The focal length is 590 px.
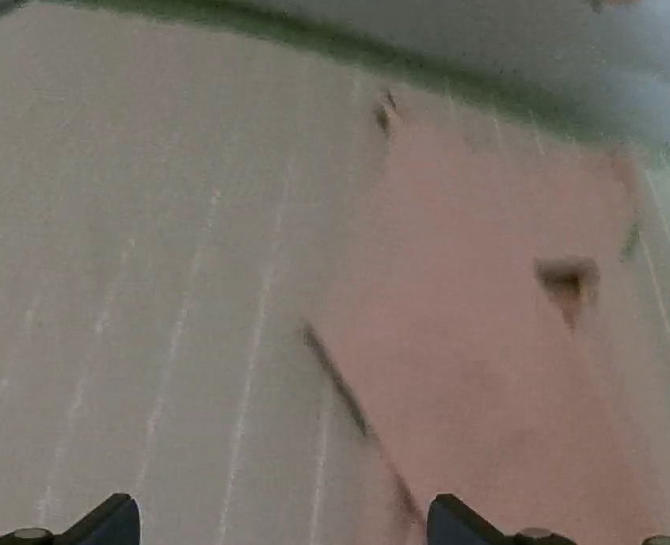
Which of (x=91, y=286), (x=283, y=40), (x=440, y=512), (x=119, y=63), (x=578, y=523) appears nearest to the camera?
(x=440, y=512)

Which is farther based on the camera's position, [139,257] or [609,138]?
[609,138]

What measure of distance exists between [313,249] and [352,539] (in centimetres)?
16.2

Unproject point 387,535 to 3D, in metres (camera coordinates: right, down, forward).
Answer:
(0.023, 0.106, 0.221)

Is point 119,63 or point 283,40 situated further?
point 283,40

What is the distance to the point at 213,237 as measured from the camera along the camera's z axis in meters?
0.320

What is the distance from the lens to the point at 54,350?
0.846ft

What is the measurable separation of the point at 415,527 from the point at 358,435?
0.053 meters

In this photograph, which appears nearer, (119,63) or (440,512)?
(440,512)

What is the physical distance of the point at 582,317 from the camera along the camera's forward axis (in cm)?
33.5

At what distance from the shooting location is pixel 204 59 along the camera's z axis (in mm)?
434

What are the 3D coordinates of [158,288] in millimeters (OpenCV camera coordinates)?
(-90, 7, 292)

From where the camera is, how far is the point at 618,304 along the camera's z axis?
1.155 ft

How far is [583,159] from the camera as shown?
45.5cm

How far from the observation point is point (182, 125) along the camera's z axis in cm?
37.8

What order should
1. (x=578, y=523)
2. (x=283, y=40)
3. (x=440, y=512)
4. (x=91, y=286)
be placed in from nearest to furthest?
(x=440, y=512)
(x=578, y=523)
(x=91, y=286)
(x=283, y=40)

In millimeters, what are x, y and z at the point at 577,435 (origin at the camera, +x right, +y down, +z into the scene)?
(126, 79, 274)

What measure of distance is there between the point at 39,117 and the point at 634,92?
18.03 inches

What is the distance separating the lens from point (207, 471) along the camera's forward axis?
0.238m

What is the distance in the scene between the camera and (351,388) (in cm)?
27.6

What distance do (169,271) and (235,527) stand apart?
5.47 inches

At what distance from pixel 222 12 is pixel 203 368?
36.2 cm

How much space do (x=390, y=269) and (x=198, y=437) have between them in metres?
0.143
